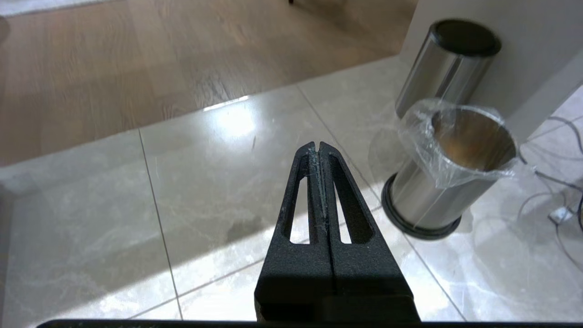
(1) how far is pixel (323, 64) from pixel (176, 95) in real life
Solution: 62.9 centimeters
(2) Compare the depth of pixel (322, 25) and pixel (559, 58); which is closer to the camera?
Solution: Pixel (559, 58)
(3) Depth to pixel (442, 113), please.
Solution: 67.6 centimeters
(4) From where this photo was taken, how far away is pixel (308, 108)?
Solution: 112.7 centimeters
(5) camera to pixel (323, 64) distance pls
Solution: 130.0 centimeters
(6) How far back from the lens is pixel (270, 36)?
Solution: 142.4 centimeters
(7) Say the depth of pixel (176, 95).
Solution: 114.8 centimeters
